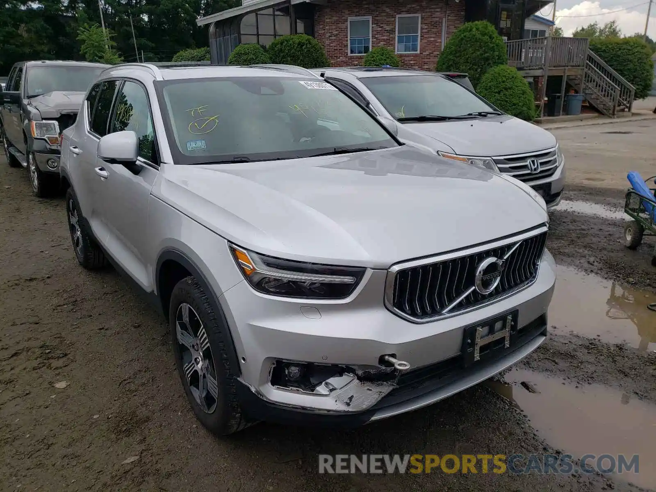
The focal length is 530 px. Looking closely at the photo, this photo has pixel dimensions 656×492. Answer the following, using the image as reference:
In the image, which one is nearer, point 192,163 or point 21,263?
point 192,163

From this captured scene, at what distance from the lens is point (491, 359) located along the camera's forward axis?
2.51m

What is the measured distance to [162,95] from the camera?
332cm

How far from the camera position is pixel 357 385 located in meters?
2.17

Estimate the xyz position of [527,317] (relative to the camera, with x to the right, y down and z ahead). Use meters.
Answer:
(1.00, 0.36, 2.66)

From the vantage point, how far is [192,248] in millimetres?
2529

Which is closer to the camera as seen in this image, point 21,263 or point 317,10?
point 21,263

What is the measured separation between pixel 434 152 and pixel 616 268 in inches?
83.4

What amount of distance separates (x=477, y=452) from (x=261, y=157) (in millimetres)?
1999

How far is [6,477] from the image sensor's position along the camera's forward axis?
2.54 metres

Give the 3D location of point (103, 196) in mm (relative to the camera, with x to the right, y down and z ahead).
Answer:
(-1658, -364, 3904)

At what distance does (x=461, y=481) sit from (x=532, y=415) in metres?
0.72

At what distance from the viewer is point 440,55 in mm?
18750

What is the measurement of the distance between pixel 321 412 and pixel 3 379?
7.79 feet

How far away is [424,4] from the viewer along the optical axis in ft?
68.0

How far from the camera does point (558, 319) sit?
409 centimetres

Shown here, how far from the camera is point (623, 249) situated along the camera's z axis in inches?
221

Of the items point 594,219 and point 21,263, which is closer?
point 21,263

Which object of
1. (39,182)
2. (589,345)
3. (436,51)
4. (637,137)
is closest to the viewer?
(589,345)

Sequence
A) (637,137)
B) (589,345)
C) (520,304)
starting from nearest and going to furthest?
1. (520,304)
2. (589,345)
3. (637,137)

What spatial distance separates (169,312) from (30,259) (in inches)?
141

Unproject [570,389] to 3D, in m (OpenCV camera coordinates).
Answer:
(1.47, 0.87, 3.20)

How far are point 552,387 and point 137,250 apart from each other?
2.71 metres
